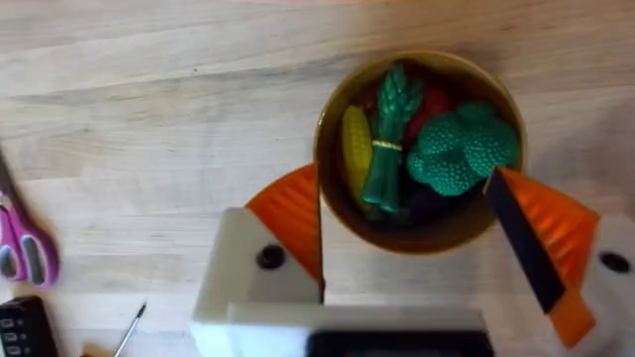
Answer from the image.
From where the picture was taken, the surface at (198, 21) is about 36.2 cm away.
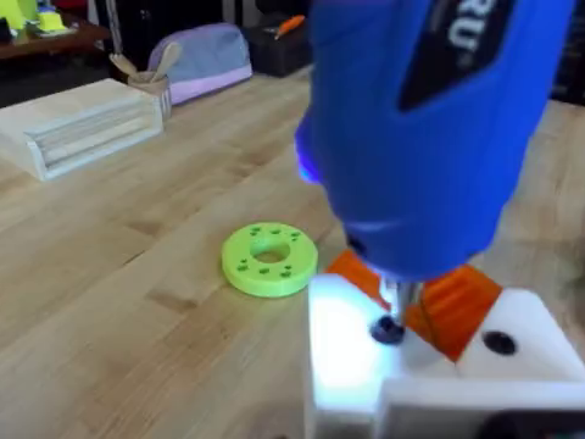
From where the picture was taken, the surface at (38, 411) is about 29.3 cm away.
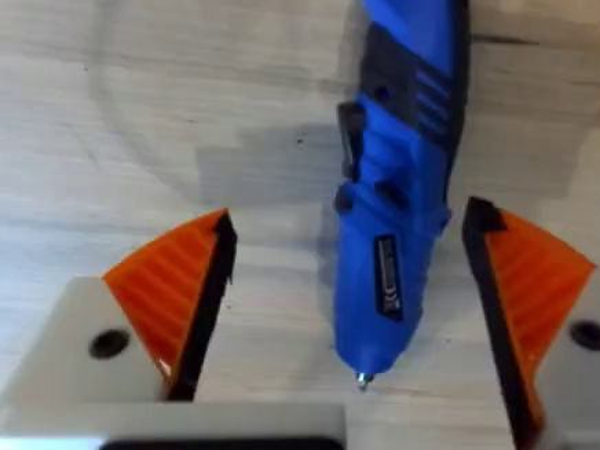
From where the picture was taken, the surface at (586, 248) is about 27.7 cm away.
